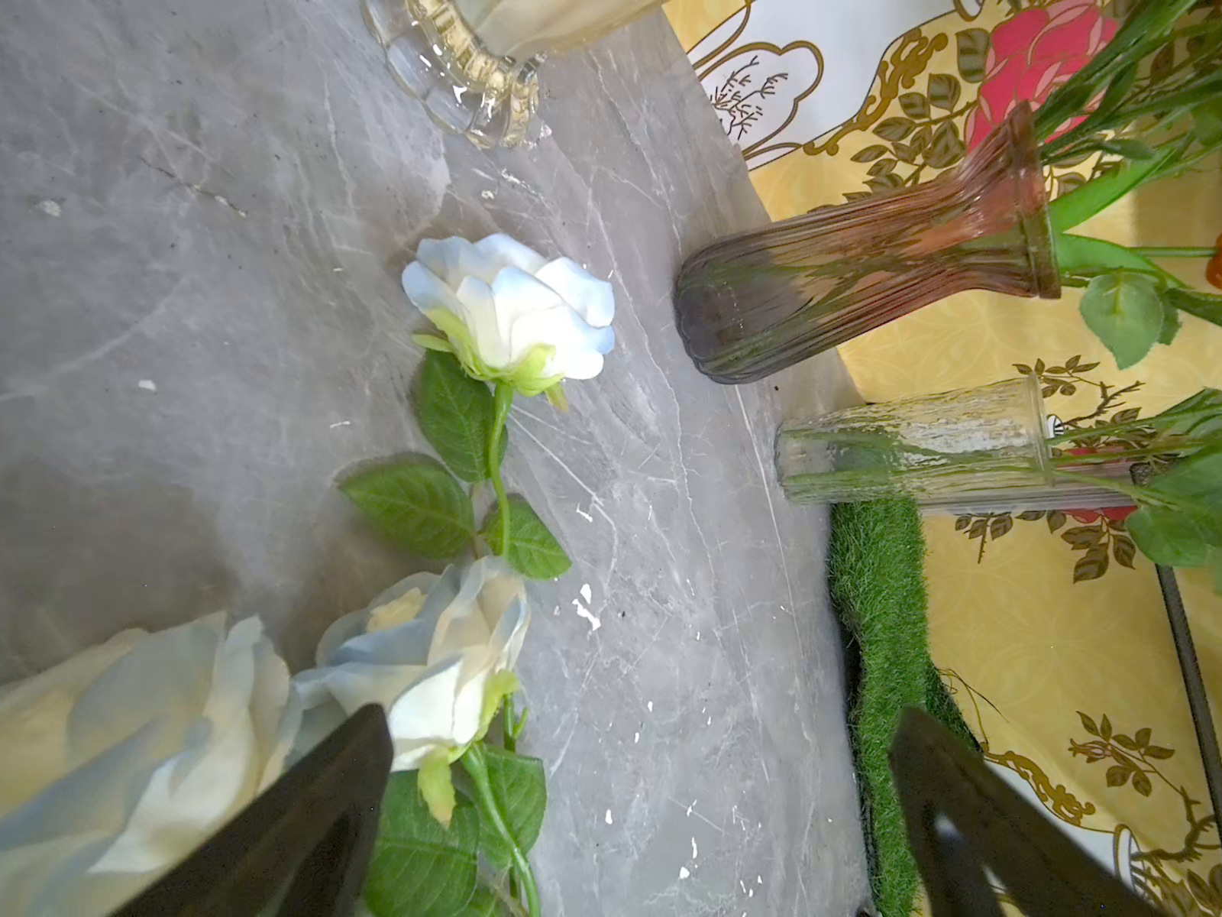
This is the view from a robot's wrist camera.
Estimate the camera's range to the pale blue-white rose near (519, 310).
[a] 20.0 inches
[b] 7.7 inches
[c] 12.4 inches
[b] 7.7 inches
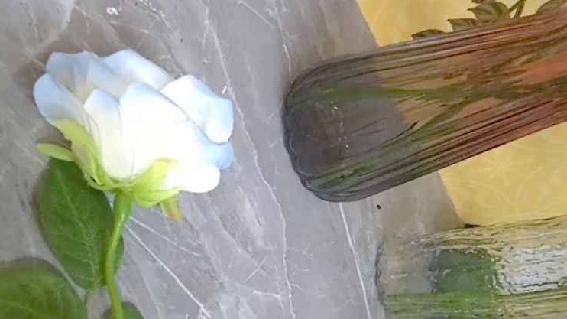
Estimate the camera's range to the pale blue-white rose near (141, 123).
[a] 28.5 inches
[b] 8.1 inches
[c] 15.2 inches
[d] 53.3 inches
[b] 8.1 inches
